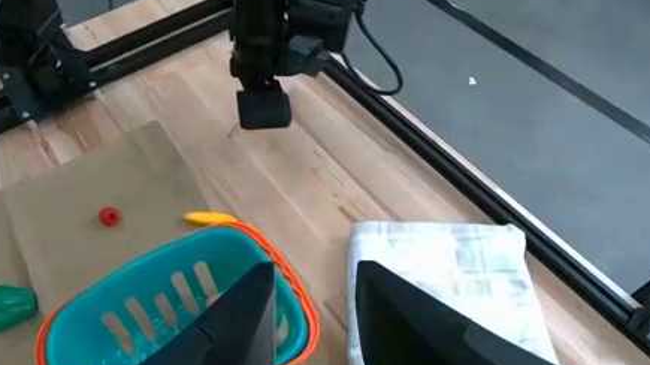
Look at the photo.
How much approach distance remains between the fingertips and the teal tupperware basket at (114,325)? Approximately 0.33 meters
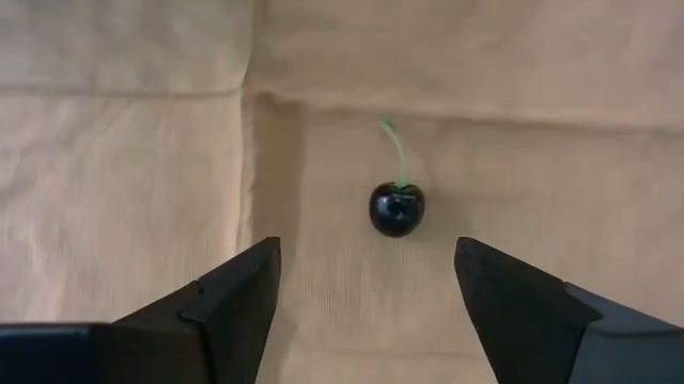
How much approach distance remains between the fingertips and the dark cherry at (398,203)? Approximately 0.04 meters
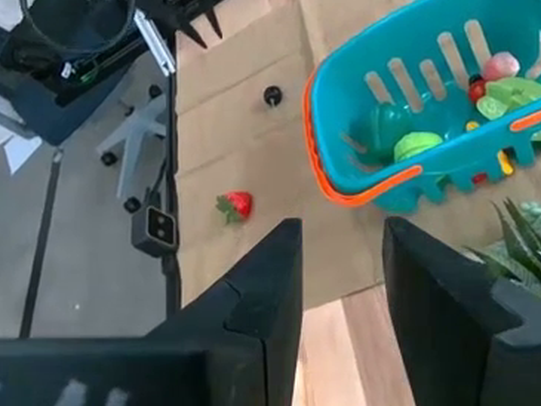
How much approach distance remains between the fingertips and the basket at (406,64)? Approximately 0.38 meters
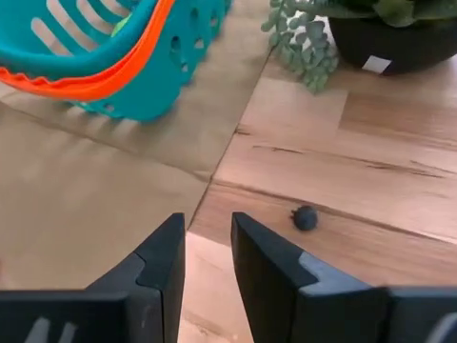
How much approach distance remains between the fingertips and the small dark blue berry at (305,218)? Approximately 0.07 meters
